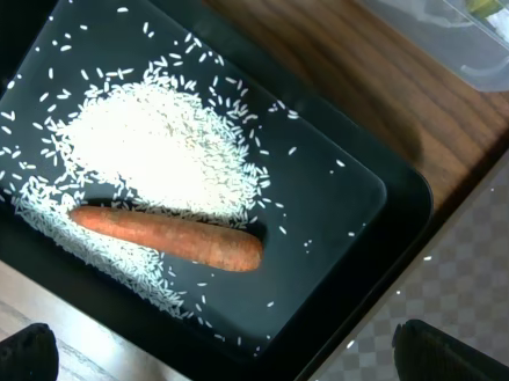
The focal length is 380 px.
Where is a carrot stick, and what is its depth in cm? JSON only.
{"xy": [168, 235], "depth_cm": 24.1}
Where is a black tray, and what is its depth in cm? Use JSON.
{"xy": [358, 266], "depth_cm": 25.1}
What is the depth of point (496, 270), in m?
0.268
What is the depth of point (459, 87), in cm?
24.6
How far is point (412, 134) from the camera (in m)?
0.252
